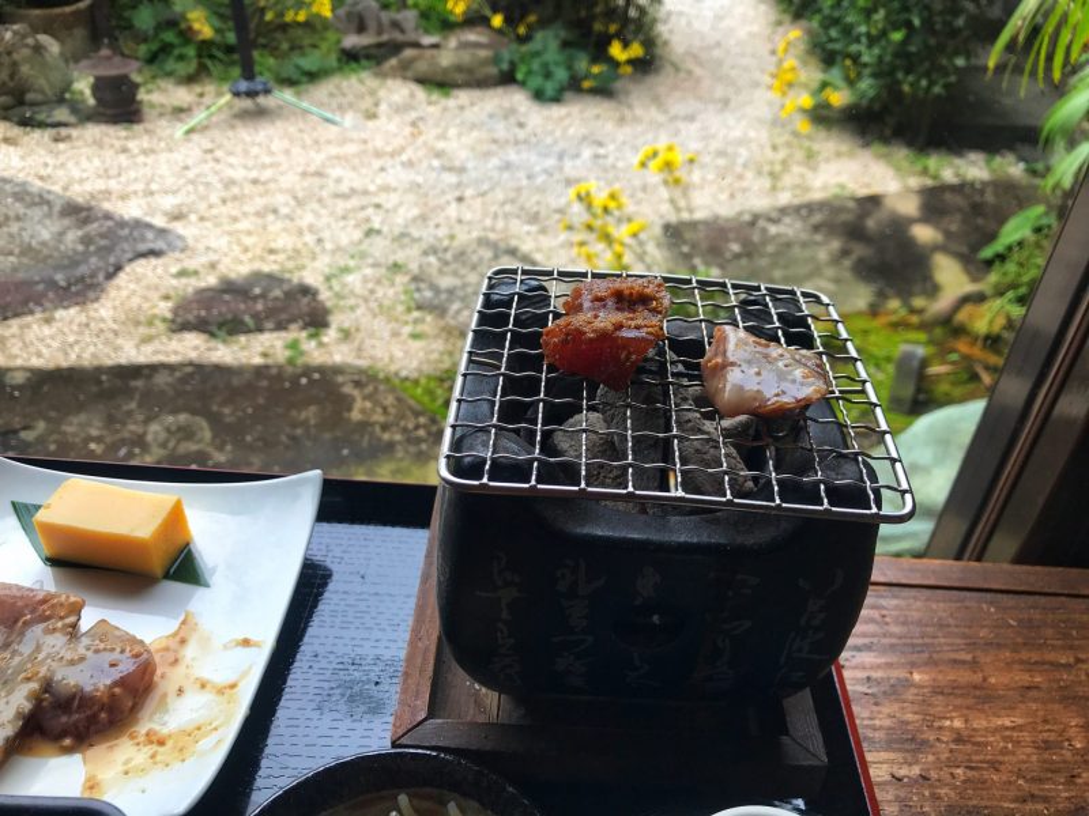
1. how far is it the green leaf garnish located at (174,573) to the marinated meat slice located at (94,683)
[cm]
6.8 cm.
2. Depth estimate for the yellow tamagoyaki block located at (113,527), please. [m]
0.448 m.
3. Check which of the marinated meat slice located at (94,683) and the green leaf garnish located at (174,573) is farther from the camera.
The green leaf garnish.
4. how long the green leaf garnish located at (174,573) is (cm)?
7.4 cm.
